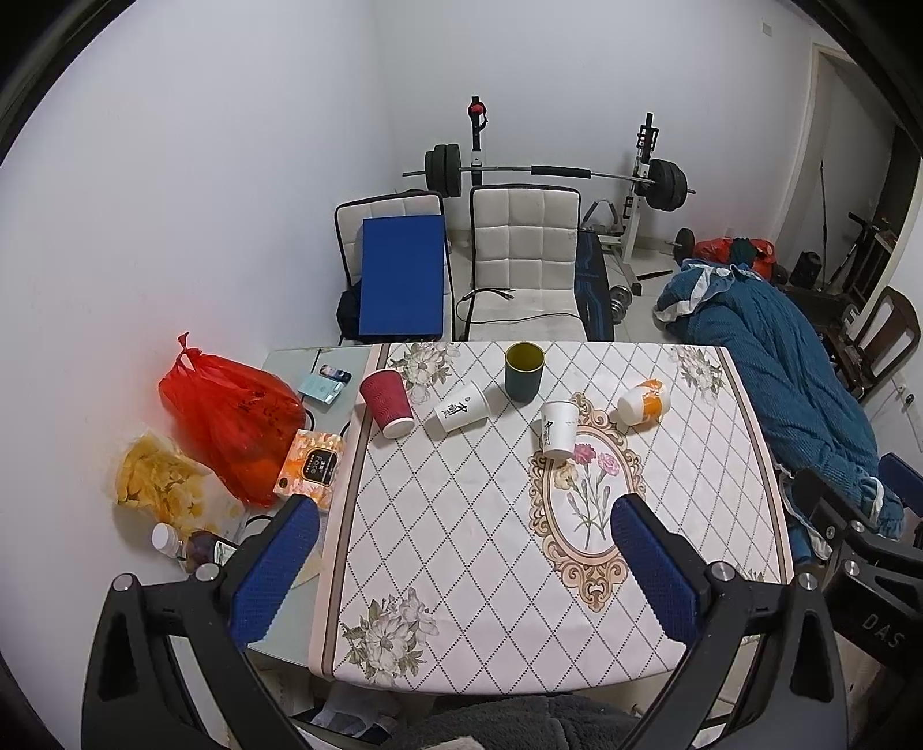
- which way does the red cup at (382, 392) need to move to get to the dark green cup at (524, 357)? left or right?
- right
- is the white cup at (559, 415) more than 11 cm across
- no
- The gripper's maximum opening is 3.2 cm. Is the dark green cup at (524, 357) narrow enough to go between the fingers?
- no
